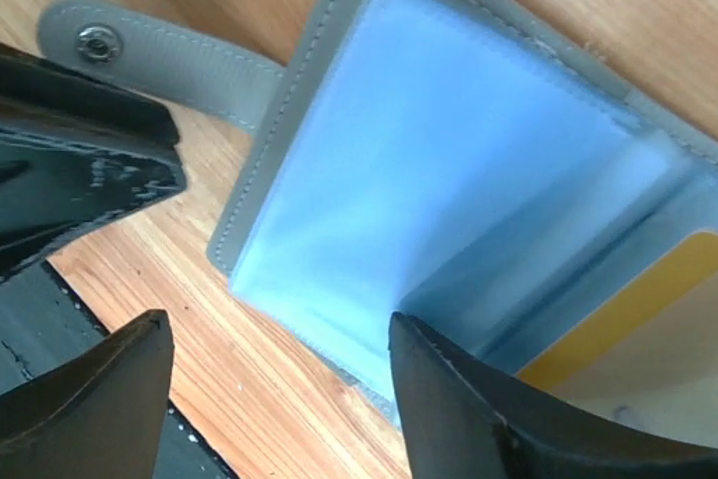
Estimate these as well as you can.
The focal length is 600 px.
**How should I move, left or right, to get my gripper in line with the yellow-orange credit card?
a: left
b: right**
b: right

